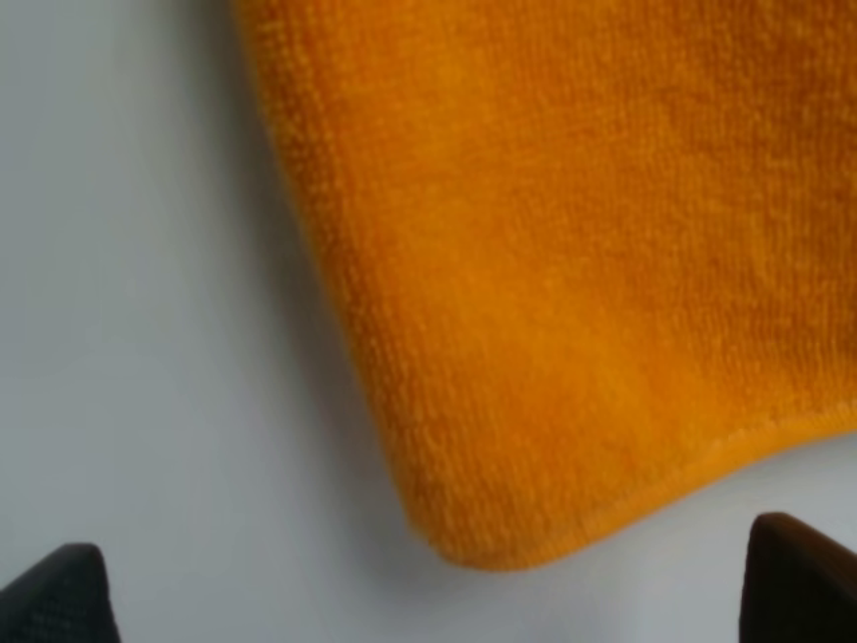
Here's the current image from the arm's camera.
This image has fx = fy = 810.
How far across, left or right, is the cloth at pixel (575,241) from the jaws? I need it in cm. No need to be exact. Count left as positive.
-2
Depth to the cloth at pixel (575,241), please. I need it in cm. No need to be exact.
12
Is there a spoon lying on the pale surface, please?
No, there isn't.
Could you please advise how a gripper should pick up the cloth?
Pinch a corner or edge of the fabric gently and lift it slowly.
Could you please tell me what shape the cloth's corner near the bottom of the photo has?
A rounded corner
